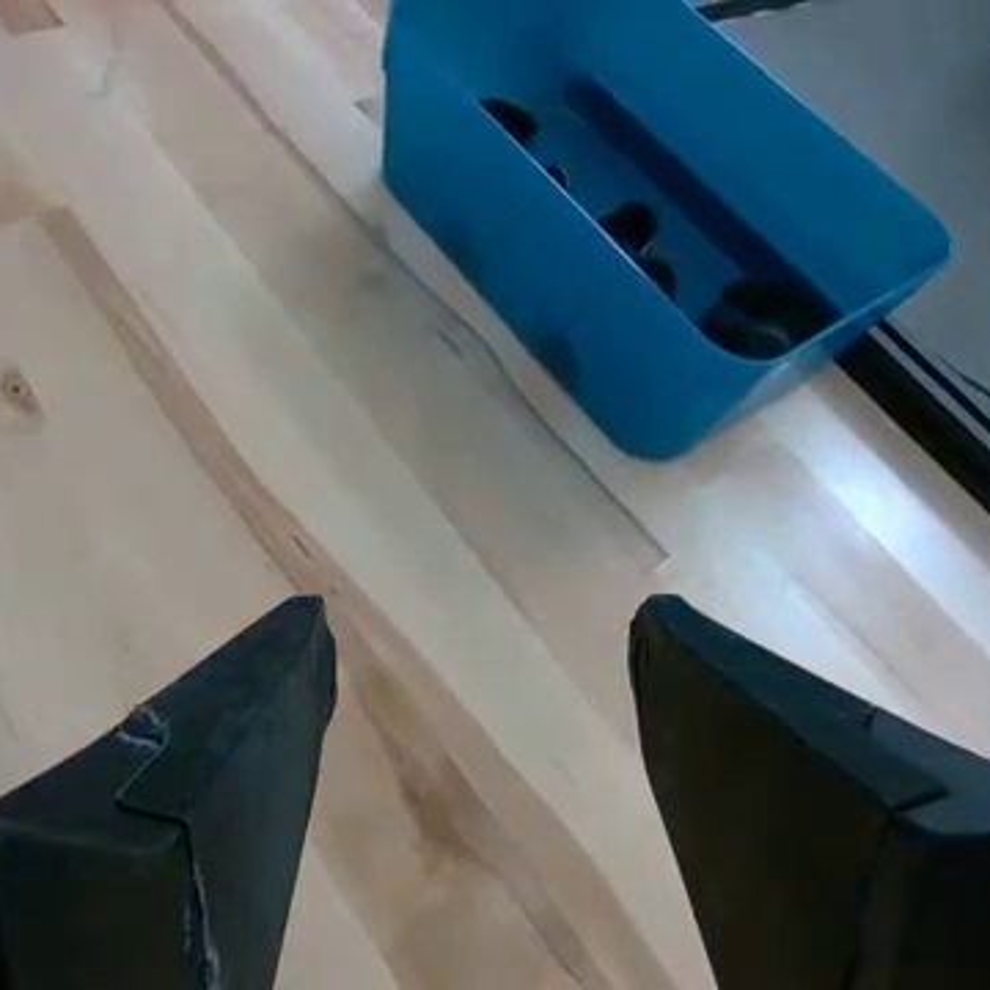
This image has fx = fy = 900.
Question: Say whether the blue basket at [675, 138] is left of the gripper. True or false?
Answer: False

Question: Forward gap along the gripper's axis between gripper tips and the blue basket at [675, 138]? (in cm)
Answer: 30.6 cm

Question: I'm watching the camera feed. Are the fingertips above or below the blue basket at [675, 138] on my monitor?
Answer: Below

